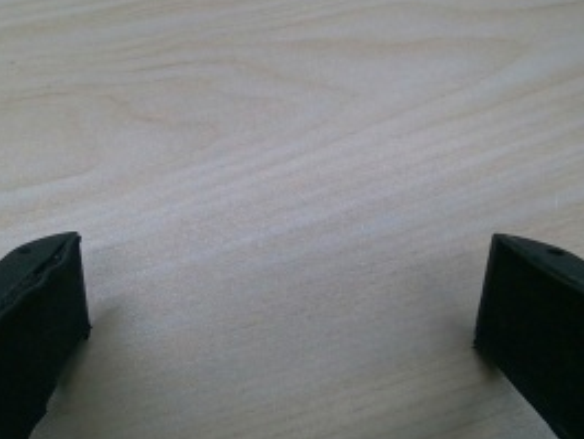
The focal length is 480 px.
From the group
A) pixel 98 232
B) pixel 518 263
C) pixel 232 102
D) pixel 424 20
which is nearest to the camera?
pixel 518 263

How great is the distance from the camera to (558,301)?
75 mm

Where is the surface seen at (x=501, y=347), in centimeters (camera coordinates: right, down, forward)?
(3.8, 2.4, 9.1)

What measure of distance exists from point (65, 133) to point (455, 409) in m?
0.113

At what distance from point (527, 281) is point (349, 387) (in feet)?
0.127

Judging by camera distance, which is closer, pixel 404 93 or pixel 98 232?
pixel 98 232

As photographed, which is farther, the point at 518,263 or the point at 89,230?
the point at 89,230

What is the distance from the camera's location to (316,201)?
11.8 centimetres

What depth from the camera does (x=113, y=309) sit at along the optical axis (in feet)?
0.328

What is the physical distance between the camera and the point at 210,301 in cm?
10.3

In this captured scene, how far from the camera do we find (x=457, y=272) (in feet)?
0.366

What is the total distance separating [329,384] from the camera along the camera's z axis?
97 mm

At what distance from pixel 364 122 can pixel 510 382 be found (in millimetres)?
71

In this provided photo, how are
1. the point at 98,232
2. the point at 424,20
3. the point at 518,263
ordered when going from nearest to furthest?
1. the point at 518,263
2. the point at 98,232
3. the point at 424,20

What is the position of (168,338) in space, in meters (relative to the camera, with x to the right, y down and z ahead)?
(-0.026, 0.025, 0.098)

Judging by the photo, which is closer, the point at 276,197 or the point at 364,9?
the point at 276,197

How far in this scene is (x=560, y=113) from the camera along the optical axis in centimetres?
13.8

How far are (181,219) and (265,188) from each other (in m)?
0.022

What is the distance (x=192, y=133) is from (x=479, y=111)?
7.8 centimetres

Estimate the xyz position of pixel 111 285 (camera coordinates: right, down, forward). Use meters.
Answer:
(-0.040, 0.015, 0.102)

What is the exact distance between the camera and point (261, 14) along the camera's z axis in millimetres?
150

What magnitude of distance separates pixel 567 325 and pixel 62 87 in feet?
0.425

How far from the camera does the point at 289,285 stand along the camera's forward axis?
10.6cm
